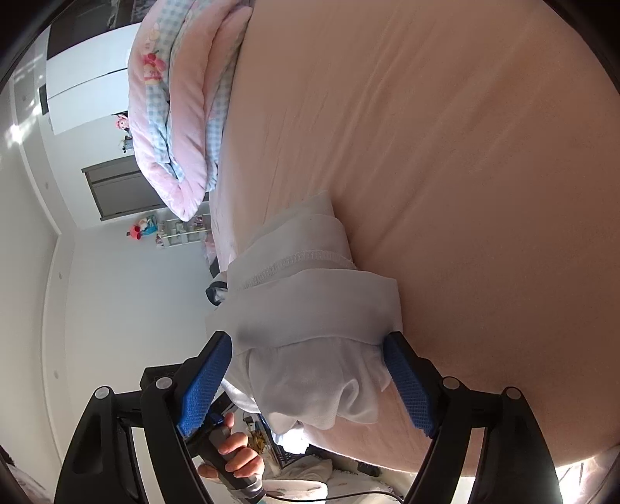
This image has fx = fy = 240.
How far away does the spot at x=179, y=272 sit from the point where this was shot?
Roughly 8ft
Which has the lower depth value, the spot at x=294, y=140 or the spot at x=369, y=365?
The spot at x=369, y=365
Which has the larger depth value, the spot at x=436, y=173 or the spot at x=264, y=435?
The spot at x=264, y=435
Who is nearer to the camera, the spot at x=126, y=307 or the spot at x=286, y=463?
The spot at x=286, y=463
